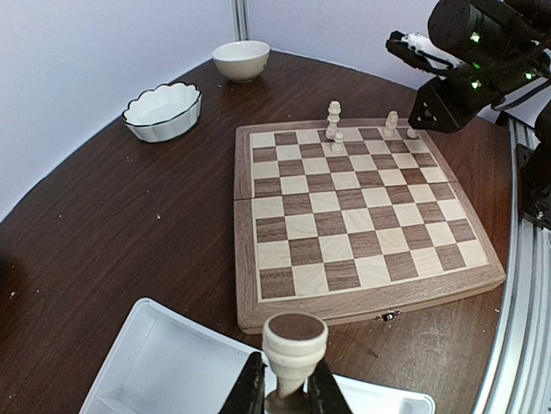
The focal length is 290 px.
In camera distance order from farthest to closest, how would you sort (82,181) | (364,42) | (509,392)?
(364,42) > (82,181) > (509,392)

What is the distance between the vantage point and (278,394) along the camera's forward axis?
0.08m

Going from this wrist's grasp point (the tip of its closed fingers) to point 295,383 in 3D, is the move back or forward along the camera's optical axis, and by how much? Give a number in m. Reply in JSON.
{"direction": "back", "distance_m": 0.018}

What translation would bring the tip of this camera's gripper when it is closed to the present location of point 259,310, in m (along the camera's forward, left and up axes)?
(0.152, 0.023, -0.031)

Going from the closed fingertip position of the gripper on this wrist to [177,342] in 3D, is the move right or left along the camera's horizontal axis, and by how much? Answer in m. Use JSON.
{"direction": "left", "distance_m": 0.102}

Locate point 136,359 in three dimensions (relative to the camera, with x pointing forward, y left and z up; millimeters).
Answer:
(231, 142, -138)

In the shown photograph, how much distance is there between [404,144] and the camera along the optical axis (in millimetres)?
378

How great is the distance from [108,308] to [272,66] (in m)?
0.57

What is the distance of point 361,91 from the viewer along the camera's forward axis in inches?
20.32

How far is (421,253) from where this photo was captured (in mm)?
274

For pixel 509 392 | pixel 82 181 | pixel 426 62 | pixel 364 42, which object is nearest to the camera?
pixel 509 392

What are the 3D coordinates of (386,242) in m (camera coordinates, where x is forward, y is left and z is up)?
(0.283, -0.105, -0.028)

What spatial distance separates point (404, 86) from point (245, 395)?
63.0cm

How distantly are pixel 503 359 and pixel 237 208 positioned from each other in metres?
0.34

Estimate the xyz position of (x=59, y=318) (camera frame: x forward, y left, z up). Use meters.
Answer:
(0.255, 0.263, -0.121)

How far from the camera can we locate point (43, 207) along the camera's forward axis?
36.0cm

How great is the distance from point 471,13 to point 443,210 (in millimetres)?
218

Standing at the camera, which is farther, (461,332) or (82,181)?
(82,181)

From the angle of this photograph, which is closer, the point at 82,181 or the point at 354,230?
the point at 354,230

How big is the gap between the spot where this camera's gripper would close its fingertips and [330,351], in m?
0.17

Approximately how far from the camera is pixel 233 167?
0.39 m

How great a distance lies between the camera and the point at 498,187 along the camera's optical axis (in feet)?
1.19

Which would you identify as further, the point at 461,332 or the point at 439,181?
the point at 439,181

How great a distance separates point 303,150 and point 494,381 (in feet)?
1.16

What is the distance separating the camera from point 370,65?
0.61m

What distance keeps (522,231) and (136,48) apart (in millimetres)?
763

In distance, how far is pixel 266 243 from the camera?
0.940 feet
